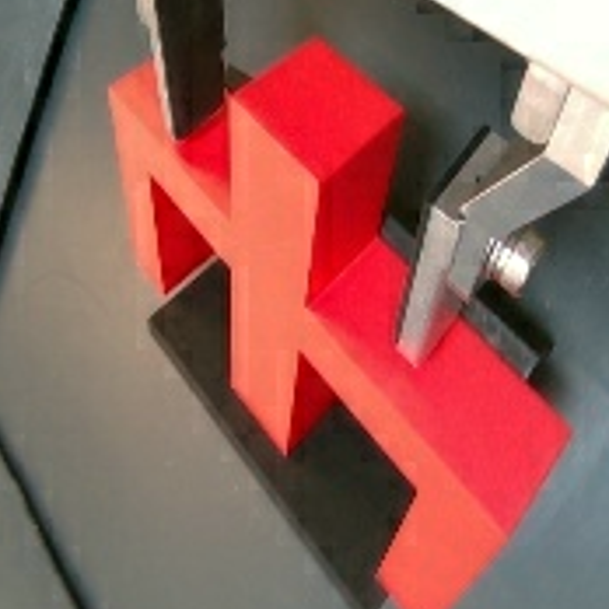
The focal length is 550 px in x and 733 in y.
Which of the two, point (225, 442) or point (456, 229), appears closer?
point (456, 229)

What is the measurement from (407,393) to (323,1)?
0.457 ft

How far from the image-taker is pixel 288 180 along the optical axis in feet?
0.414

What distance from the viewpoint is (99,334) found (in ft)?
0.940

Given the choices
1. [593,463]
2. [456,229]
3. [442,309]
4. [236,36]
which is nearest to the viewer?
[456,229]

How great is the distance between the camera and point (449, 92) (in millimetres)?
199

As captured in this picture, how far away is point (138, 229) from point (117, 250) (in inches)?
2.88

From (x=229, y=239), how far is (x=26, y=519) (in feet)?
0.755

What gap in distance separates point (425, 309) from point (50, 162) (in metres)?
0.256

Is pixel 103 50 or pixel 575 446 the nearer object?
pixel 575 446

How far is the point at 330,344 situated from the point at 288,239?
2.4cm

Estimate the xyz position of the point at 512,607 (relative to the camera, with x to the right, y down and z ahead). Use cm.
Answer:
(7.1, 7.8, 19.0)

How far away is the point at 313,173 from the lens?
12.0cm

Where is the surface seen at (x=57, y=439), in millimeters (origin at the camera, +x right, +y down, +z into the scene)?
(-143, 59, 305)

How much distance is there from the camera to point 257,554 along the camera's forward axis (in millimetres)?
240

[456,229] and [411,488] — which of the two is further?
[411,488]

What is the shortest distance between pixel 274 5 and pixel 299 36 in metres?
0.017

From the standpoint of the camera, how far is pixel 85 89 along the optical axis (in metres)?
0.289

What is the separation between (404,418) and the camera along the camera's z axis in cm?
13.3

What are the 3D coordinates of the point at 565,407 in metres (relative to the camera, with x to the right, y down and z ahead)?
(0.085, 0.025, 0.183)

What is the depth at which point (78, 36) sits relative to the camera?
291 mm

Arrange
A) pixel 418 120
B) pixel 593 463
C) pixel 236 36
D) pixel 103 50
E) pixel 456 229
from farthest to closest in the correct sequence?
pixel 103 50 > pixel 236 36 > pixel 418 120 > pixel 593 463 > pixel 456 229

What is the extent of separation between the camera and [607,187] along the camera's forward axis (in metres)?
0.177
